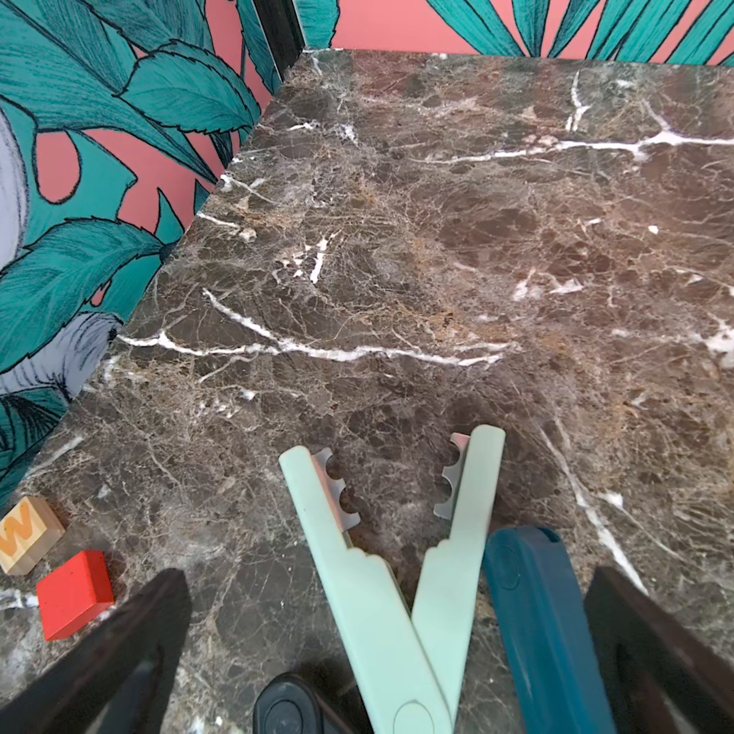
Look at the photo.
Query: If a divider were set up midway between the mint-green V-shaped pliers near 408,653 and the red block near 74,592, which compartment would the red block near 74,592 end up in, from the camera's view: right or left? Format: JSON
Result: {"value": "left"}
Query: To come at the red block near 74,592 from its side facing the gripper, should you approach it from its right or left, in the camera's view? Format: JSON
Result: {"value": "right"}
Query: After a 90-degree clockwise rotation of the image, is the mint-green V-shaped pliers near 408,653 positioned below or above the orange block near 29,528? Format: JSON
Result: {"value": "below"}
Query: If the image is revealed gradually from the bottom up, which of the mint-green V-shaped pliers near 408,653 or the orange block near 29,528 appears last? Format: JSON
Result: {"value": "the orange block"}
